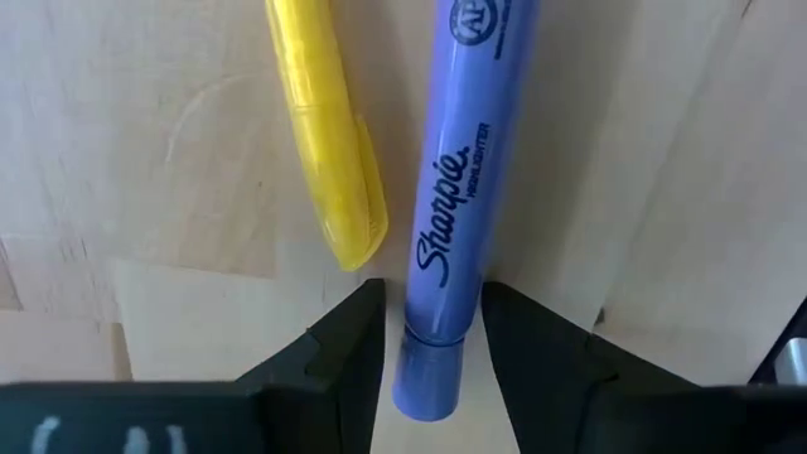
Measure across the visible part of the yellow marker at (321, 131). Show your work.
Real span ≈ 1.4 cm
Endpoints: (295, 139), (363, 120)
Span in pixels = √((363 - 295)² + (139 - 120)²) = 71 px
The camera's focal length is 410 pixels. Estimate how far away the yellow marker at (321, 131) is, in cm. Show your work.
Distance from the camera = focal length · real span / span in pixels = 410 · 1.4 / 71 = 8.1 cm
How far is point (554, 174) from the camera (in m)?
0.091
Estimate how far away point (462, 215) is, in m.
0.080
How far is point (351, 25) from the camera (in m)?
0.078
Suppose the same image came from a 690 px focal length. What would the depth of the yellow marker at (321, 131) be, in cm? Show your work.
Distance from the camera = focal length · real span / span in pixels = 690 · 1.4 / 71 = 13.6 cm
